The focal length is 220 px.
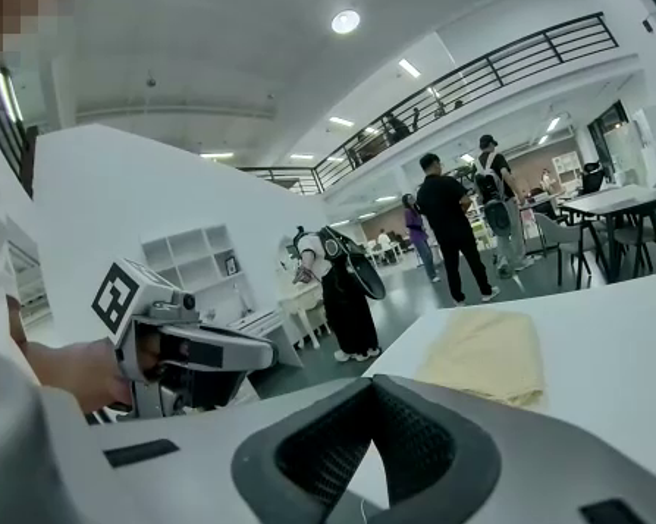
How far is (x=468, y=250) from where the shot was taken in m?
2.012

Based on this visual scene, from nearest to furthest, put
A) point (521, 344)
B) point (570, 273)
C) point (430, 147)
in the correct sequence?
point (521, 344) → point (570, 273) → point (430, 147)

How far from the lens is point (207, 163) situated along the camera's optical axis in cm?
284.5

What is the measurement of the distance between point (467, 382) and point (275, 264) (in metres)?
3.065

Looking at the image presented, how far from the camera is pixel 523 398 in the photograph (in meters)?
0.225

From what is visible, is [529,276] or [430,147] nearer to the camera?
[529,276]

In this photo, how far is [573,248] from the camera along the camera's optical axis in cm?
107.1

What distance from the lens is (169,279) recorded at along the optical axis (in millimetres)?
2193

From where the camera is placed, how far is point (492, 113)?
9.711ft

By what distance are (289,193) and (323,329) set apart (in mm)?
2365

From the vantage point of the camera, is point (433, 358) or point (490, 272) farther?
point (490, 272)

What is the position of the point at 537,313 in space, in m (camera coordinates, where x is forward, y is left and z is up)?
(0.389, -0.511, -0.130)

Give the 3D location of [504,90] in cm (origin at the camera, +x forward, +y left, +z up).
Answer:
(259.7, -297.6, 318.5)

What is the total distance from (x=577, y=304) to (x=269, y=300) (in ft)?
9.913

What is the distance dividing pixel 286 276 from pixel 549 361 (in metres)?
3.202

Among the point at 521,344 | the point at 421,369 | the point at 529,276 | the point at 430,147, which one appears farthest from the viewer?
the point at 430,147

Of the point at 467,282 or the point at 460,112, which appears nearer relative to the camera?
the point at 467,282

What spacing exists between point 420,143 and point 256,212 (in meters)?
3.596

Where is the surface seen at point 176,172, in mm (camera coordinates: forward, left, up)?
(2523, 1926, 1098)

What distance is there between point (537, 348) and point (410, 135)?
5.030 meters

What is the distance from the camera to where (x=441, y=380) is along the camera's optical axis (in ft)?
1.221

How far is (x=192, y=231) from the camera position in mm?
2448

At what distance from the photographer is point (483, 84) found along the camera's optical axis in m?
2.941
